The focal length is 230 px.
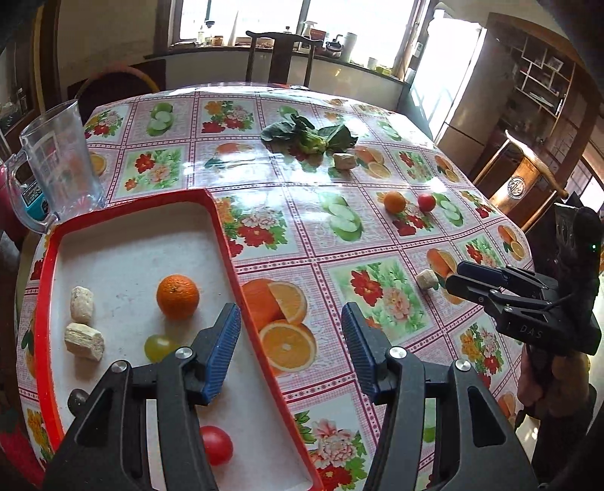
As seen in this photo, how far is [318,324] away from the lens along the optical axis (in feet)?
0.655

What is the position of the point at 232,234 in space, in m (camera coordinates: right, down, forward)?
(-0.062, -0.014, 0.244)

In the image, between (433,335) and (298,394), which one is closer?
(298,394)

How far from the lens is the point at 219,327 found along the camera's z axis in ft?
0.311

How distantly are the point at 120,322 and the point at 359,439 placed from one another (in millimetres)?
229

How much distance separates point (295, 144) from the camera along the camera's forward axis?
0.368 metres

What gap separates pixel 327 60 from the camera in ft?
3.903

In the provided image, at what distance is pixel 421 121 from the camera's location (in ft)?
4.339

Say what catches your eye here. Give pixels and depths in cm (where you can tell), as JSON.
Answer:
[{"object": "pale chunk", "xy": [427, 279], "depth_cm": 23.0}, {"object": "clear plastic jug", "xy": [60, 158]}, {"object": "red tomato", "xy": [426, 202], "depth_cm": 33.5}, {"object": "green grape", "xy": [159, 346], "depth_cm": 14.0}, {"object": "red-rimmed tray", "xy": [222, 241], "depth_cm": 20.6}]

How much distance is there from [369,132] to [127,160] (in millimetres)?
478

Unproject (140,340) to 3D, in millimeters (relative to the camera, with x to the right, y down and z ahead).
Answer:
(-127, 78, 155)

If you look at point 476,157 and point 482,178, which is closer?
point 482,178

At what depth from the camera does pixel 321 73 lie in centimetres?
126.0

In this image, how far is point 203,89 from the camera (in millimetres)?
367

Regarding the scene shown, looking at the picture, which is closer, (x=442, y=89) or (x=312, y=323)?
(x=312, y=323)

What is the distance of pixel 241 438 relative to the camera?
127 mm

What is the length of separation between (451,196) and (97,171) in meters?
0.639

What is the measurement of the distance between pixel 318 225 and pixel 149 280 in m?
0.195
